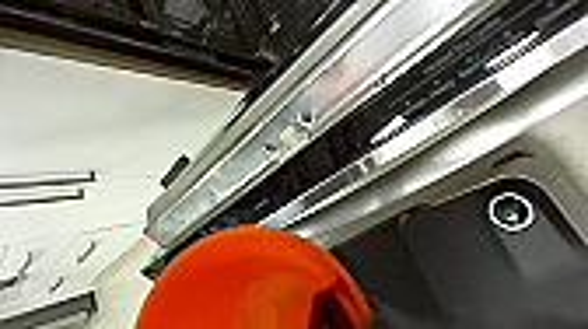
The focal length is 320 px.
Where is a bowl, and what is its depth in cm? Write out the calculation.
Location: (250, 281)
Opposite edges: (162, 276), (348, 276)
Size in pixels = 348 - 162 = 186 px
True size ≈ 7.8 cm
Depth = focal length * true size / size in pixels = 320 * 7.8 / 186 = 13.4 cm
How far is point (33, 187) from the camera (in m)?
0.894
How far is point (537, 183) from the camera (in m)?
0.457
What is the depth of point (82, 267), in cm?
165.4
